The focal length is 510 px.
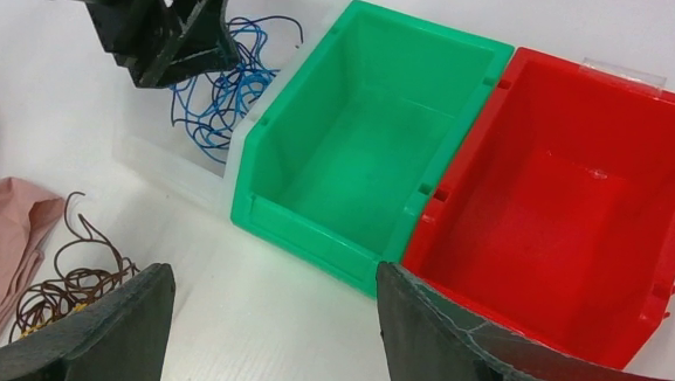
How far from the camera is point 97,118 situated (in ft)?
1.468

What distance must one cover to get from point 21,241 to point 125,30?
21.0 centimetres

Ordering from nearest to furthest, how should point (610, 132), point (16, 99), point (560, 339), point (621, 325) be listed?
1. point (621, 325)
2. point (560, 339)
3. point (610, 132)
4. point (16, 99)

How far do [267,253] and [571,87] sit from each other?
8.93 inches

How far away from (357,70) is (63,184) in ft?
0.873

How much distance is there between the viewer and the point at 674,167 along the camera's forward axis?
314 mm

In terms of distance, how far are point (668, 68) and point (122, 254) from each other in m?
0.446

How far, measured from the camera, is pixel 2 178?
0.399 m

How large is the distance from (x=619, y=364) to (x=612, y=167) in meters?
0.155

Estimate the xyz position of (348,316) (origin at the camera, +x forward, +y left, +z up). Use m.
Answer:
(0.339, -0.006, -0.085)

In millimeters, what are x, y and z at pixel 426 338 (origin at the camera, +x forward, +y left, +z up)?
(101, -17, -29)

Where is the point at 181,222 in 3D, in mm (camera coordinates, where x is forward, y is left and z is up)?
(385, 122, -25)

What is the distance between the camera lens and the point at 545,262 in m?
0.349

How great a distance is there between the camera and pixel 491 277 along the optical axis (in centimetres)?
34.5

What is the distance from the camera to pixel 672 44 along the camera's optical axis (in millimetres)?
436

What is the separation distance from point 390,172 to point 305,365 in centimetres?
15.6

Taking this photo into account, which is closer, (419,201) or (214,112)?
(419,201)

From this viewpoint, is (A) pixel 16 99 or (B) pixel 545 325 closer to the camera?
(B) pixel 545 325

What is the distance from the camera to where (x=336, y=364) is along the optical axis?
32.3 centimetres

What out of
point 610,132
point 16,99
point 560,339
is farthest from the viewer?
point 16,99

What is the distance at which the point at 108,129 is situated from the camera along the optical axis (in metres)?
0.440

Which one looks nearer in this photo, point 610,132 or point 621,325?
point 621,325

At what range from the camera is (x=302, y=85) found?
34.4 cm
